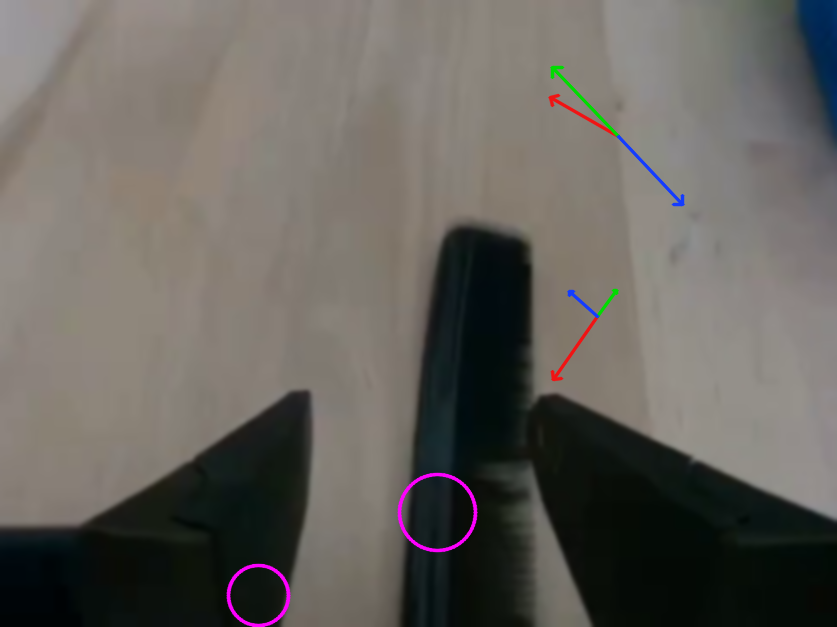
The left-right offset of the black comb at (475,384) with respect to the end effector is 0.018 metres right.
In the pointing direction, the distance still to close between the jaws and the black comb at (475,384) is 0.034 metres.
